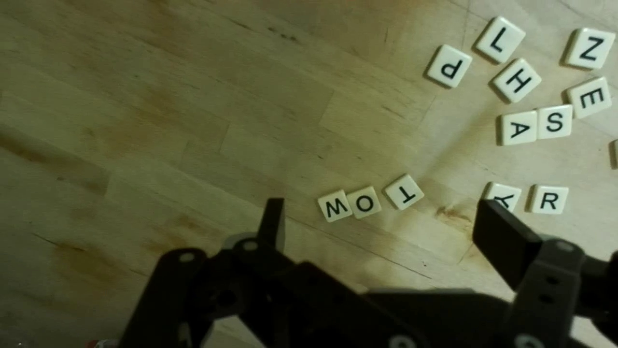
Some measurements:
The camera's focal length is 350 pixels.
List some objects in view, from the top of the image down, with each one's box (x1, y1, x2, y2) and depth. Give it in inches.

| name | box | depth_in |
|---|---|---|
| white letter tile | [476, 16, 526, 63] | 7.6 |
| white letter tile | [566, 28, 616, 69] | 7.5 |
| white letter tile | [428, 44, 472, 88] | 7.9 |
| white letter tile | [493, 58, 542, 103] | 7.9 |
| white letter tile | [568, 77, 612, 118] | 7.9 |
| white letter tile | [538, 105, 573, 139] | 8.1 |
| white letter tile | [501, 111, 538, 145] | 8.2 |
| white letter tile | [385, 174, 424, 210] | 9.1 |
| white letter tile | [531, 185, 569, 215] | 8.7 |
| white letter tile | [347, 186, 382, 219] | 9.3 |
| white letter tile | [318, 189, 352, 222] | 9.4 |

